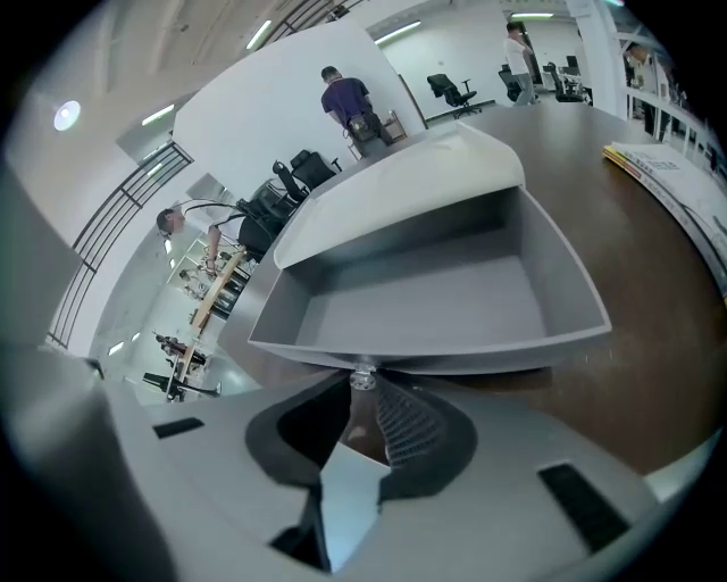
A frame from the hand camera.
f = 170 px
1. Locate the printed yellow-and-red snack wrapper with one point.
not found
2. Quick one: depth of the box at (398, 171)? In cm, please. Digits only.
14.8
